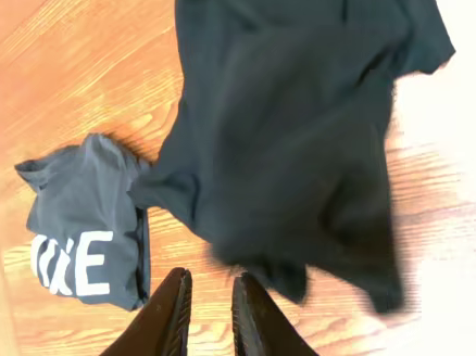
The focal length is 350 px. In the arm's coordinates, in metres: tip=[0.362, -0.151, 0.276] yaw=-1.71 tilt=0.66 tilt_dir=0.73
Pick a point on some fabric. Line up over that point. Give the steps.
Fabric: at (88, 225)
Spot straight below the gripper: (362, 187)
Offset right in the image: about -0.351 m
Offset up in the image: about -0.076 m
Image right, in the arm's axes = (cos(yaw), sin(yaw)) = (cos(-1.71), sin(-1.71)) = (-0.139, -0.990)
Image up, in the arm's axes = (-sin(yaw), cos(yaw)) = (0.990, -0.139)
Move = offset right * image right + offset up * image up = -0.351 * (-0.139, -0.990) + (-0.076) * (0.990, -0.139) = (-0.026, 0.358) m
Goal = tip + move = (0.362, -0.151) + (-0.026, 0.358) = (0.336, 0.207) m
Length of the move = sqrt((-0.026)^2 + 0.358^2) = 0.359 m
Already lined up (within 0.02 m)? 0.359 >= 0.02, so no
